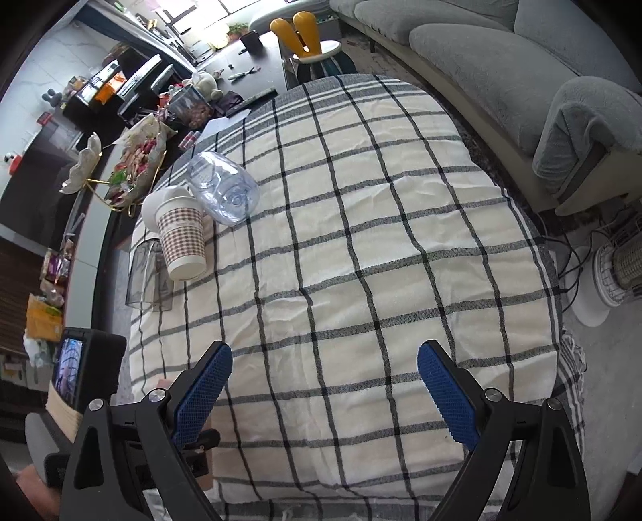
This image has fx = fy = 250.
I need to know: is the spot at pixel (522, 326) over 40 centimeters from the camera? -> No.
How far is the spot at pixel (171, 206) from where the picture was taken? -> 26.0 centimeters.
i need the depth for the spot at pixel (446, 370) -> 8.5 centimeters.
